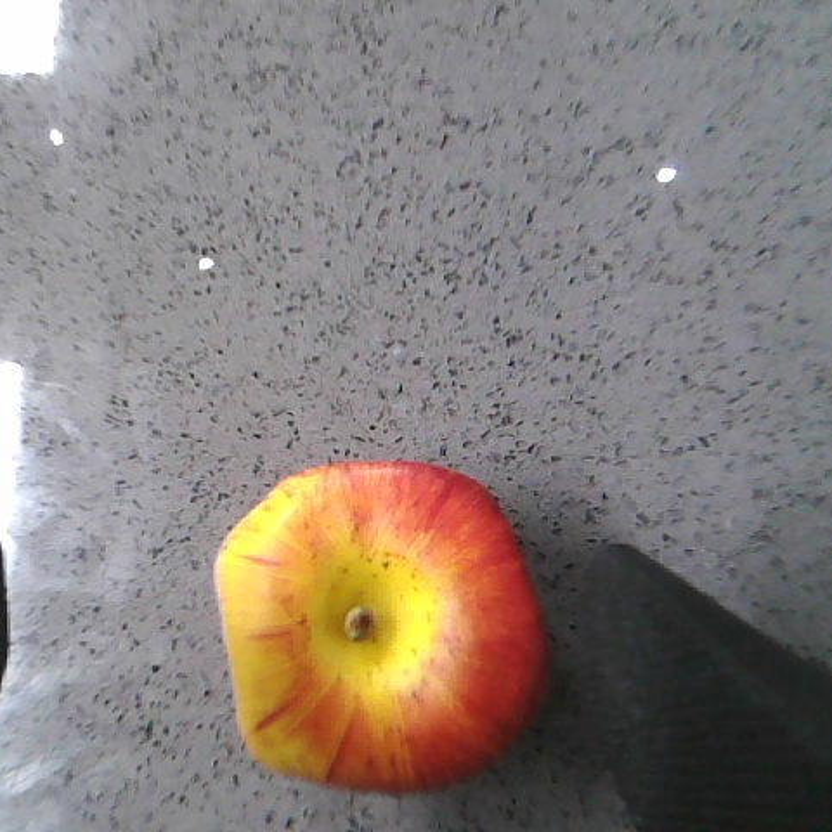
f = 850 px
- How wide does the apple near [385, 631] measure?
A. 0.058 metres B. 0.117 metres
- A.
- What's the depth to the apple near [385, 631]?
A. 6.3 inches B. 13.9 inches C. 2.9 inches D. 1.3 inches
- A.
